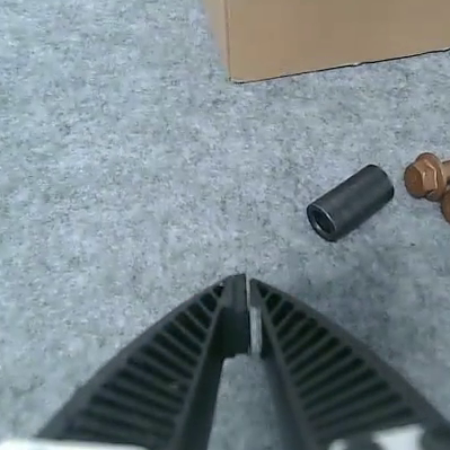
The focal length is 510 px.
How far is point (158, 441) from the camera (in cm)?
7.9
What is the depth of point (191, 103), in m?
0.25
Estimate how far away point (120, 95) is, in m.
0.25
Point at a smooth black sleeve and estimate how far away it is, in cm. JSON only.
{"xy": [350, 204], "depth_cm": 20.1}
